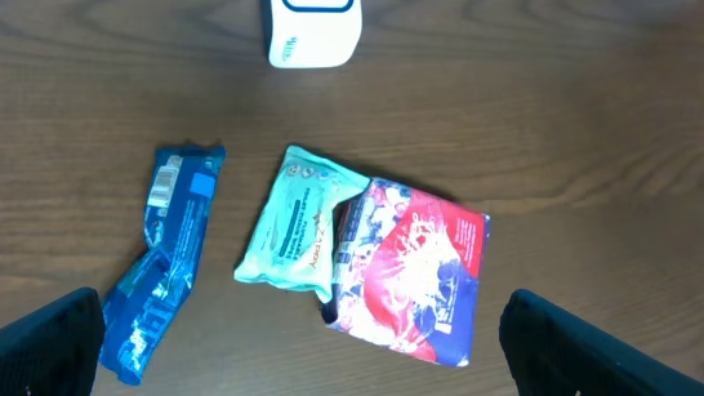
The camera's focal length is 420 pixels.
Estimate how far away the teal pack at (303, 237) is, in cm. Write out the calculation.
Real size ≈ 11.8 cm
Edges: (282, 288), (335, 163)
Size in pixels = √((335 - 282)² + (288 - 163)²) = 136 px
Distance = focal length × real size / size in pixels = 420 × 11.8 / 136 = 36.4 cm
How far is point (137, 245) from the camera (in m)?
0.341
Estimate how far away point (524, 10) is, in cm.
55.2
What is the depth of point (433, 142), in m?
0.447
